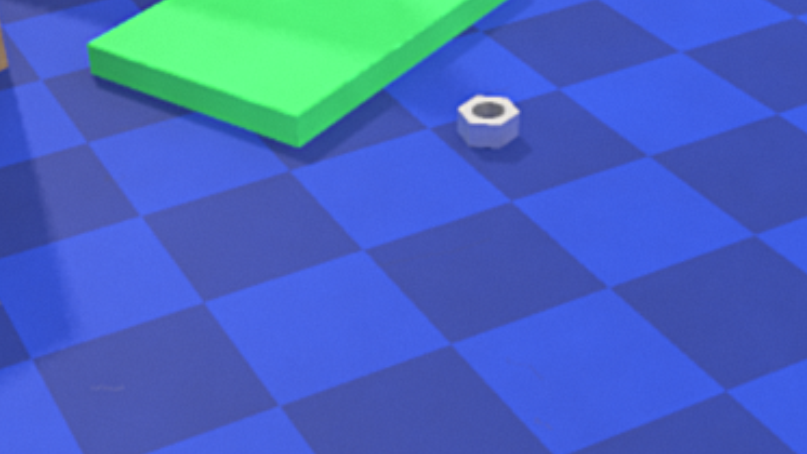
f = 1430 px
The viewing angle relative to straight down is 56°.
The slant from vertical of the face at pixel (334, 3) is 90°.
